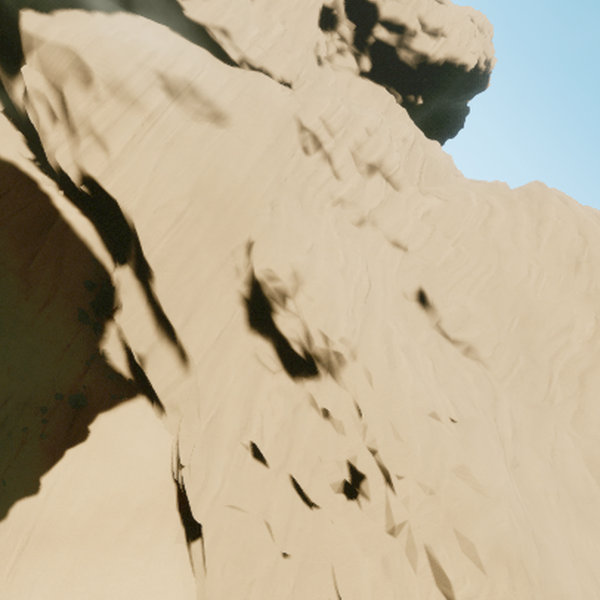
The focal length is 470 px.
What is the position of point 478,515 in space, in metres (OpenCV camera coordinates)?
(6.27, 7.68, 18.64)

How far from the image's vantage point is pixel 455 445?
20.0 metres

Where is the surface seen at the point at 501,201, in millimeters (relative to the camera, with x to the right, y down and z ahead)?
(11944, -6056, 29941)

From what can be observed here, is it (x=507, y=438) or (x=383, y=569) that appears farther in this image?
(x=507, y=438)

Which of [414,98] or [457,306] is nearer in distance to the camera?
[457,306]

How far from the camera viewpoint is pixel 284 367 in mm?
22576

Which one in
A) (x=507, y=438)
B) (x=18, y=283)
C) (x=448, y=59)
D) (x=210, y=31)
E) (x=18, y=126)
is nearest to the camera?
(x=18, y=283)

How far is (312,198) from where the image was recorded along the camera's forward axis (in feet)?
86.3

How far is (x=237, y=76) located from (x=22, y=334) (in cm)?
1734

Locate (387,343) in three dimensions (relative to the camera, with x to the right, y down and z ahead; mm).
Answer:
(3966, 1946, 23028)

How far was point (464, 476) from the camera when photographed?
63.6ft

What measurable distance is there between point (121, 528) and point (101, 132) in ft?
58.8

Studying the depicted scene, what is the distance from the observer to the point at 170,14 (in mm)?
28516

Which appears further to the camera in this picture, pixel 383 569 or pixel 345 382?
pixel 345 382

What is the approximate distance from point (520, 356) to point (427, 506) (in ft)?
33.4

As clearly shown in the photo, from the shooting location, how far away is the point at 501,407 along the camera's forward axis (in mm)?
23443

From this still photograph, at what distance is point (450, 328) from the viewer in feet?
83.1

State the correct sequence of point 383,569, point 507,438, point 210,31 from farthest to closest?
1. point 210,31
2. point 507,438
3. point 383,569

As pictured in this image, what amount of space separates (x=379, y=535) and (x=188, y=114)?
69.8 ft

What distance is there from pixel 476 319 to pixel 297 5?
24.3 meters

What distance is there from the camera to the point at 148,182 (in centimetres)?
2244

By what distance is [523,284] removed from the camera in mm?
26446

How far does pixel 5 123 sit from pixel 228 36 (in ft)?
44.7
